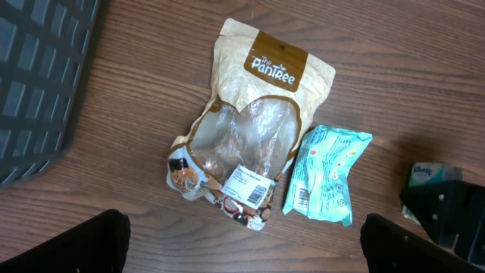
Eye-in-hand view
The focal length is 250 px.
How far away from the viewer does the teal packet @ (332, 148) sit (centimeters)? 28.7 centimeters
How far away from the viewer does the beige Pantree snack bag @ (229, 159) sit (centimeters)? 27.6 centimeters
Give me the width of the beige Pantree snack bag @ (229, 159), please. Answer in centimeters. 11.9 centimeters
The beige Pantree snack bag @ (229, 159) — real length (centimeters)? 21.1 centimeters
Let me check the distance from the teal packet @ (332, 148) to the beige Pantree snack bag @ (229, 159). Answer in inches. 4.7 inches
